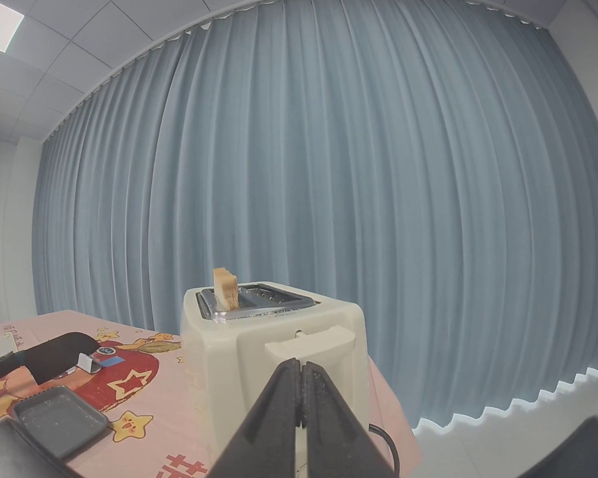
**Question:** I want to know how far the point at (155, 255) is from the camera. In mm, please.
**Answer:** It's about 1051 millimeters away.

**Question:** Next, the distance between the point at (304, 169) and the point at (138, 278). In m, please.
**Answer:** That's roughly 1.152 meters.

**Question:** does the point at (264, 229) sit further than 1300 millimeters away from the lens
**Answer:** No

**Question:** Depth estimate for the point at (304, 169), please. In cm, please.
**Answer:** Estimated at 96.5 centimeters.

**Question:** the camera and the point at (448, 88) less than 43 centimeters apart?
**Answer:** No

